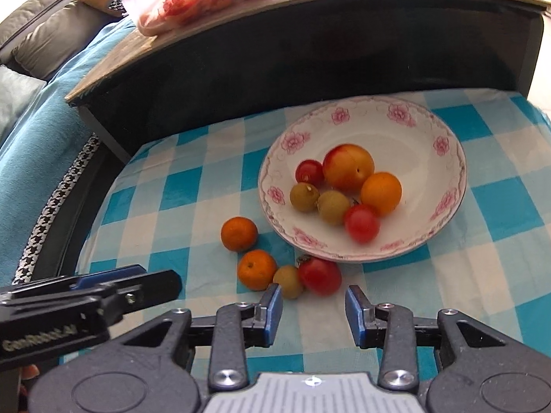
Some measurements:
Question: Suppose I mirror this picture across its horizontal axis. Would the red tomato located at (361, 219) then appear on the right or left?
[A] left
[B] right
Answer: [B] right

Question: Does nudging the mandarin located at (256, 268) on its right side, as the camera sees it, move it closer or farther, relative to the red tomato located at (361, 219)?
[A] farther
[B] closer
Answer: [A] farther

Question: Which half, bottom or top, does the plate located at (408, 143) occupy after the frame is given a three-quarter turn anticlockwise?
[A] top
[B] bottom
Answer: [B] bottom

